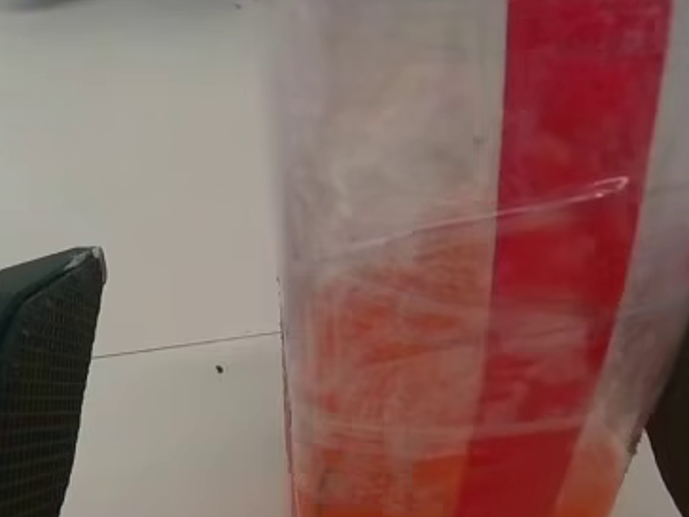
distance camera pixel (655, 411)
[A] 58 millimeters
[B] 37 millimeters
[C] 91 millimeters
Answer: C
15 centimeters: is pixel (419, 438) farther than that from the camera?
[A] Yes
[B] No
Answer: B
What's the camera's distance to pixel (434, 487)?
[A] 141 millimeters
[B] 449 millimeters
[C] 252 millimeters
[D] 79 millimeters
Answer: D
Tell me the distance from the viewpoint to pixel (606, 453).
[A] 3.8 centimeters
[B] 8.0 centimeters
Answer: B
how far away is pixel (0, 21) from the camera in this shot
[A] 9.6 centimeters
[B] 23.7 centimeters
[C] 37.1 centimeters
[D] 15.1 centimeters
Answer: C
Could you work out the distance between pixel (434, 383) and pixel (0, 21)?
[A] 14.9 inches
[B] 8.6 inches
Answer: A
